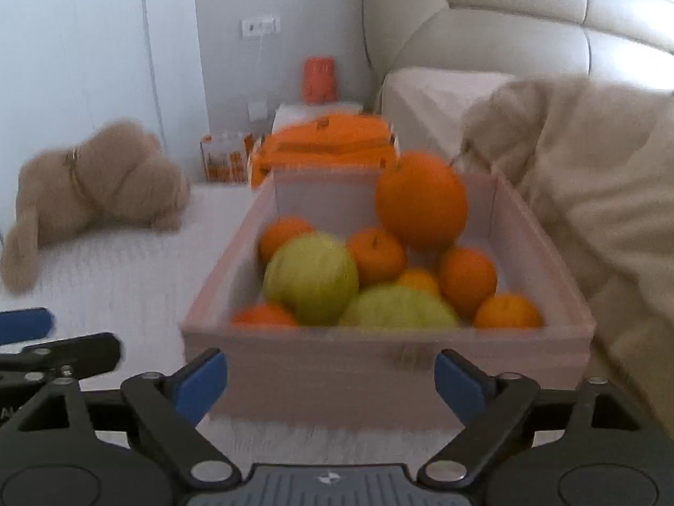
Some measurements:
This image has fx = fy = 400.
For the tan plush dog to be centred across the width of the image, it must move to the right.
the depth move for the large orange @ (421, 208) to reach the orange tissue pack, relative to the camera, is farther
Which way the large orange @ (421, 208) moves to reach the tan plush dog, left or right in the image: left.
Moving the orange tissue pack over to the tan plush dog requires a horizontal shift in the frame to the left.
